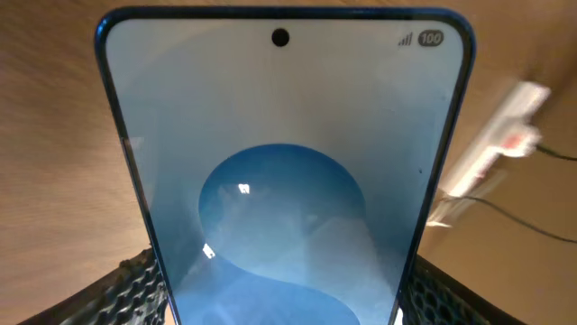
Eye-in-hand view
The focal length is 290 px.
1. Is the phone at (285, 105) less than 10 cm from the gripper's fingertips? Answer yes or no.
Yes
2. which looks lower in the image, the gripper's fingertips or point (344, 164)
The gripper's fingertips
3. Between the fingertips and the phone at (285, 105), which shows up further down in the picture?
The fingertips
